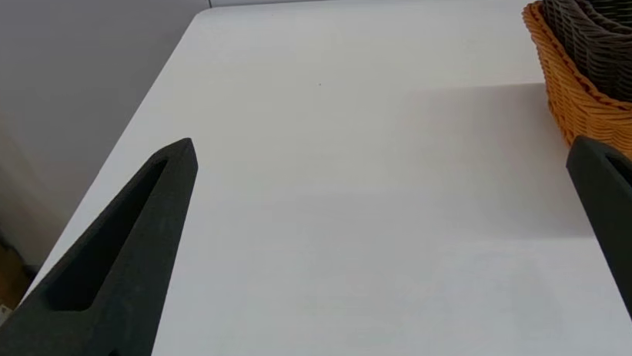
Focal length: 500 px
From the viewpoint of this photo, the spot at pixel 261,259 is 14.4 inches away.
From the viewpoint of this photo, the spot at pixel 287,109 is 20.1 inches away.
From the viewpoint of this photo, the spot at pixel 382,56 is 22.5 inches away.
